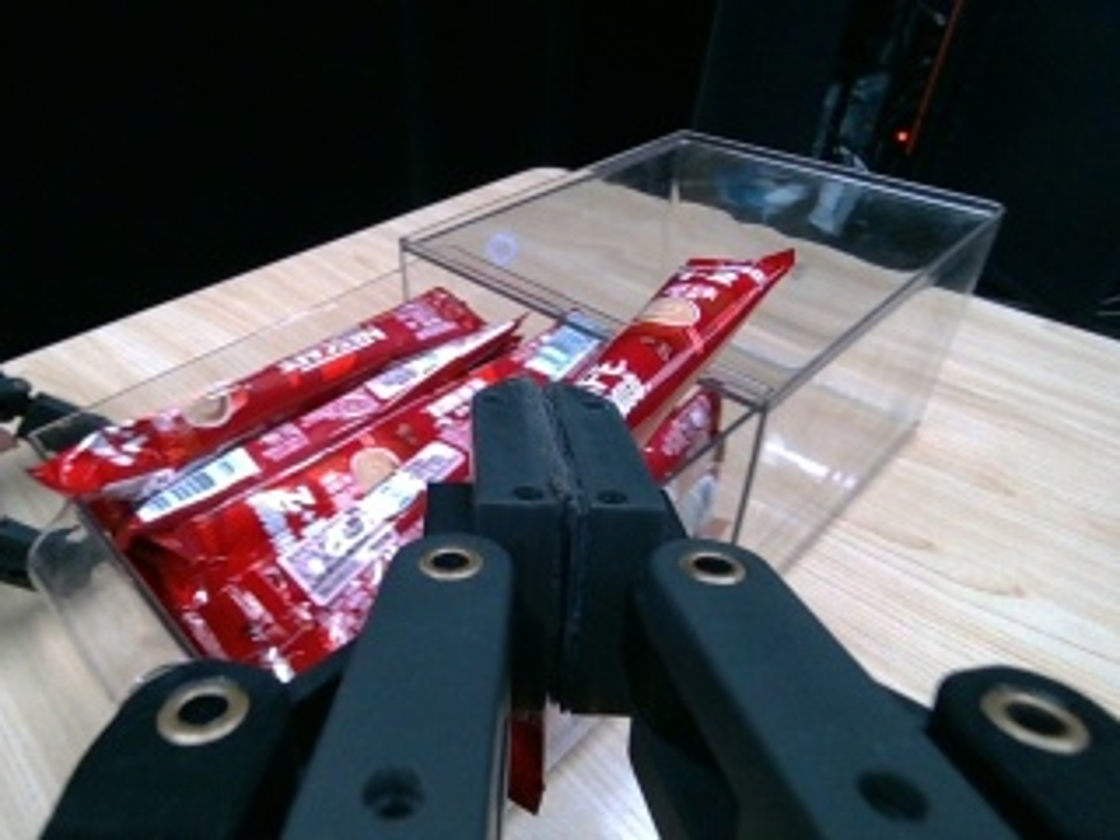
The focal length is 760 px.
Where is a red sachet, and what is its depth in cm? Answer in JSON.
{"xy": [127, 460], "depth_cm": 20.5}
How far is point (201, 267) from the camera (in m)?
1.05
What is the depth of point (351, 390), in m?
0.24
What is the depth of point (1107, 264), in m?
1.39
